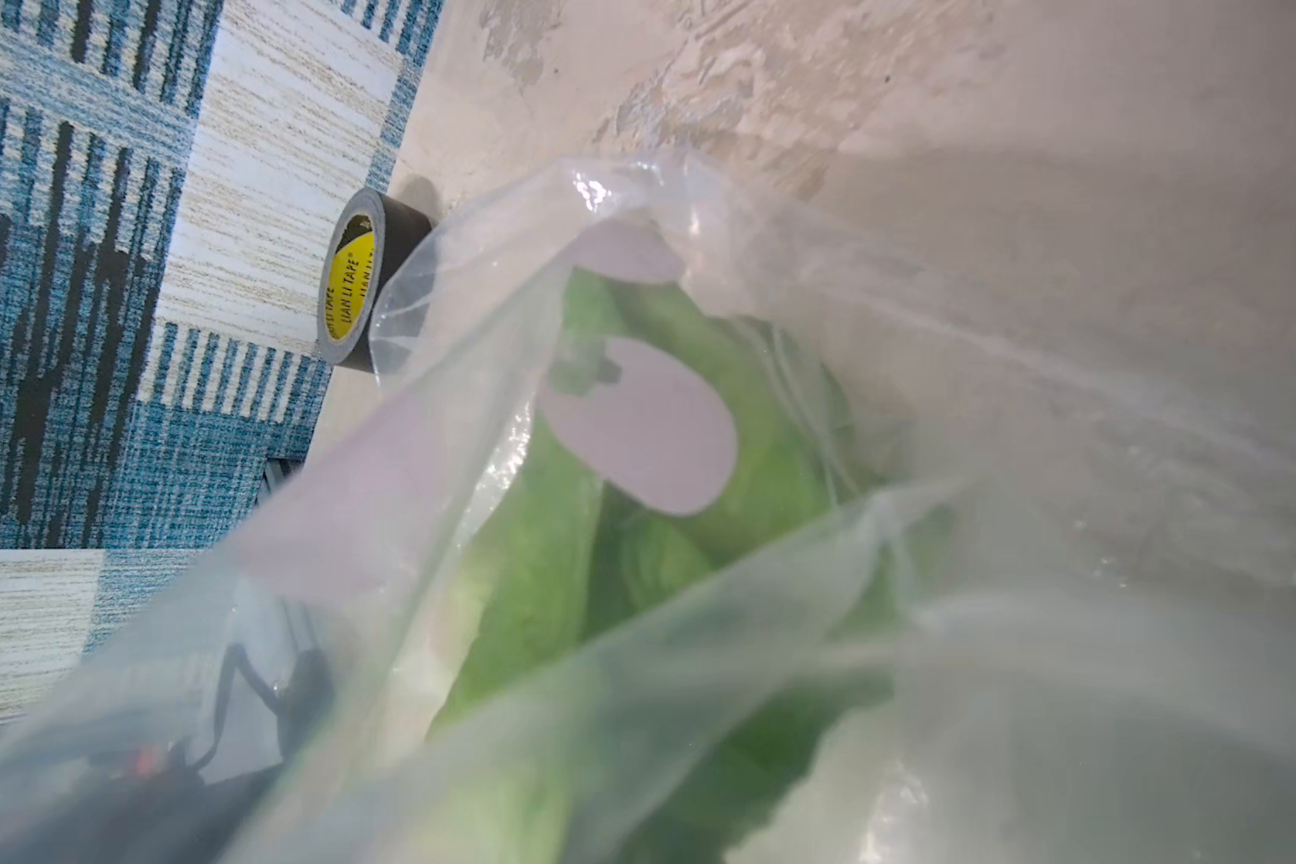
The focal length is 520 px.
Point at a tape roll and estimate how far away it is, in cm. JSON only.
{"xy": [380, 229], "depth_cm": 30.3}
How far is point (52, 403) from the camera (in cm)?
39.7
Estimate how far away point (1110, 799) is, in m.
0.101
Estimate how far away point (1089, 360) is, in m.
0.112
